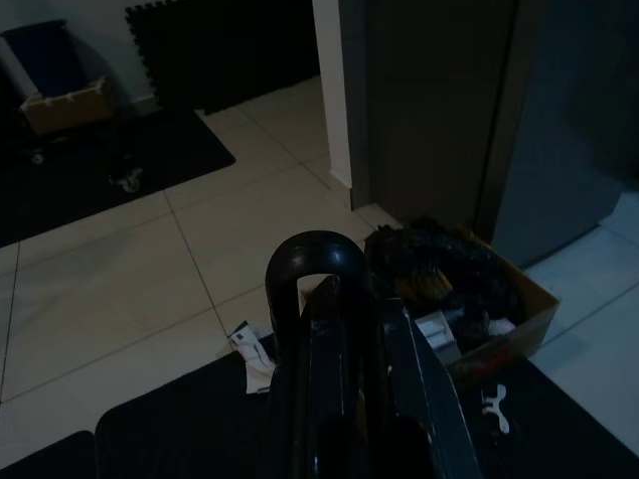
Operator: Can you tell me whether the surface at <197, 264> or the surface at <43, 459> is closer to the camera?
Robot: The surface at <43, 459> is the nearer one.
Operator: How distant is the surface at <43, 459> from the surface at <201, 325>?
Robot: It's about 40.1 centimetres.
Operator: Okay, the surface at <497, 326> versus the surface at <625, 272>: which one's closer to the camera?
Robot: the surface at <497, 326>
